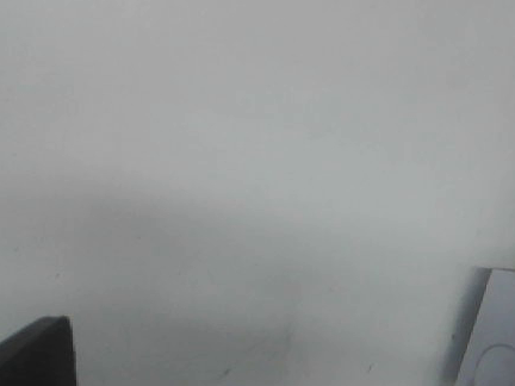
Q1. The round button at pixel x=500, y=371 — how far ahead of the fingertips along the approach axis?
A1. Looking down the gripper's axis, the fingertips are behind the round button at pixel x=500, y=371 by 13.0 centimeters.

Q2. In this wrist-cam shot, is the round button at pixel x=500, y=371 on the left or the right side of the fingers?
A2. The round button at pixel x=500, y=371 lies to the gripper's right.

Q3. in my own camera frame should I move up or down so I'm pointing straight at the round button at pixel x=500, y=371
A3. To point straight at the round button at pixel x=500, y=371, the robot's hand shifts in its camera picture down.

